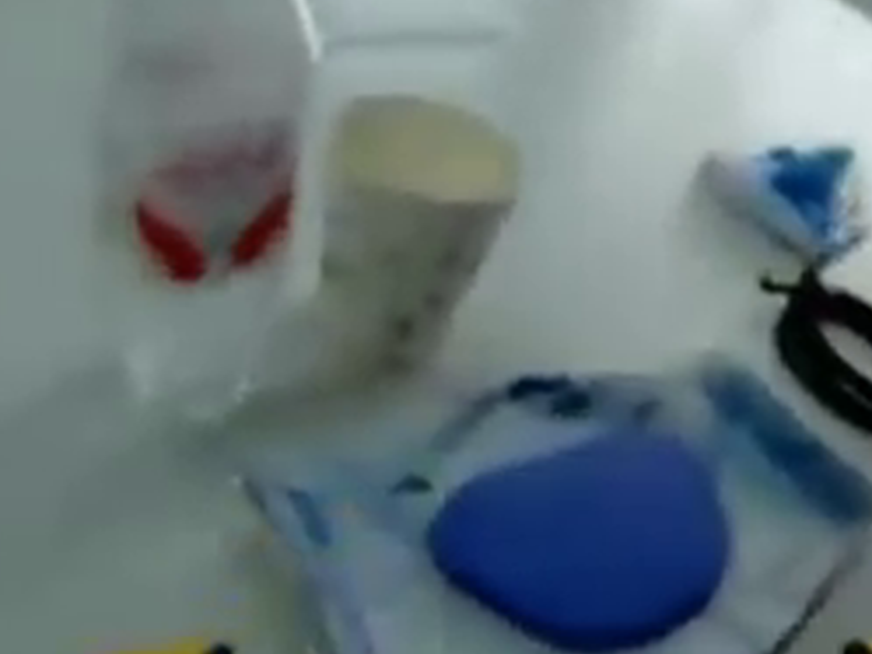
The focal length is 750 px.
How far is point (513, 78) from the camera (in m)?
0.517
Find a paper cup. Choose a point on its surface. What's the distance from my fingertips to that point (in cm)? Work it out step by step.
Where the fingertips would meet: at (520, 624), depth ≈ 12.4 cm
Paper cup: at (390, 285), depth ≈ 24.3 cm
Forward = object depth - fingertip depth = 24.3 - 12.4 = 11.9 cm
Right of the fingertips ≈ -4.5 cm
Down from the fingertips ≈ -6.8 cm
Distance = √(forward² + right² + down²) = √(11.9² + (-4.5)² + (-6.8)²) = 14.4 cm
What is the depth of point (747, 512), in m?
0.262
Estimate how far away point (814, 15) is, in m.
1.363
